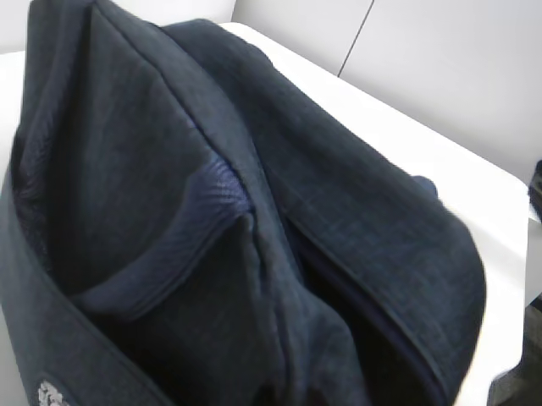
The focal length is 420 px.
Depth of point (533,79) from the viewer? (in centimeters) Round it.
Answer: Estimated at 62 centimeters.
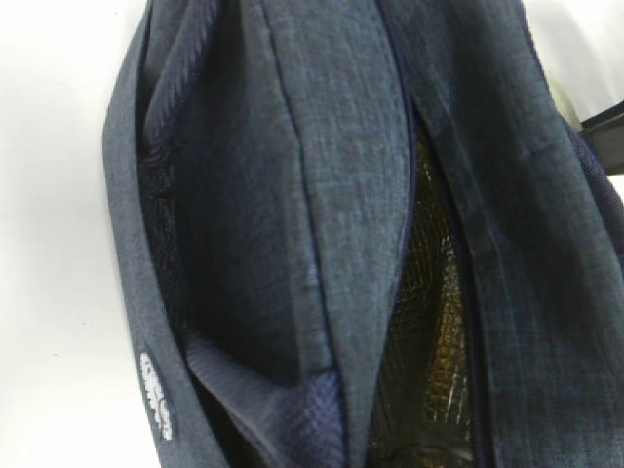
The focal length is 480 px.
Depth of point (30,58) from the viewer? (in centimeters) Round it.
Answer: Estimated at 30 centimeters.
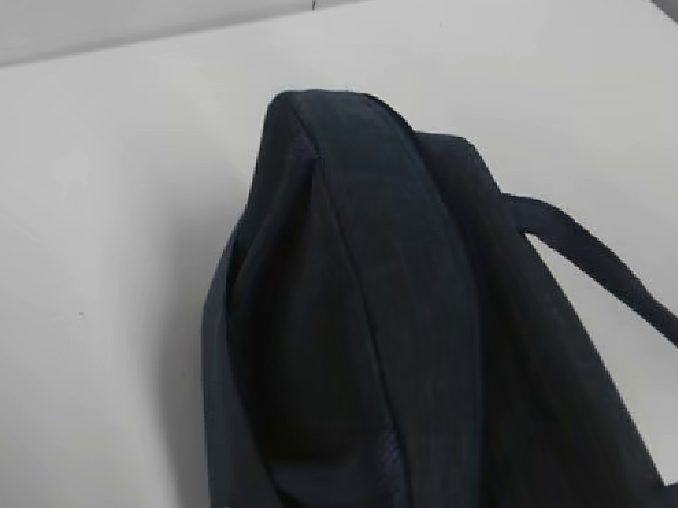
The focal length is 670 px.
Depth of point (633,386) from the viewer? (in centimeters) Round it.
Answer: Estimated at 47 centimeters.
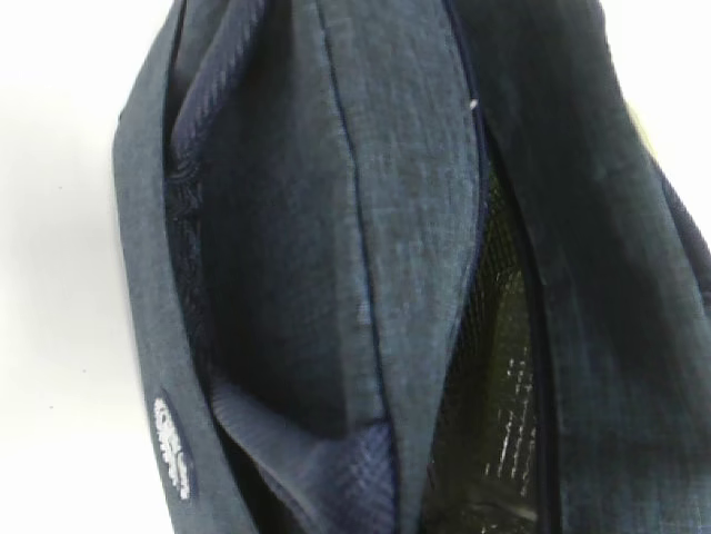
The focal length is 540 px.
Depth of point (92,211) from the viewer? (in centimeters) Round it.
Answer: Estimated at 29 centimeters.
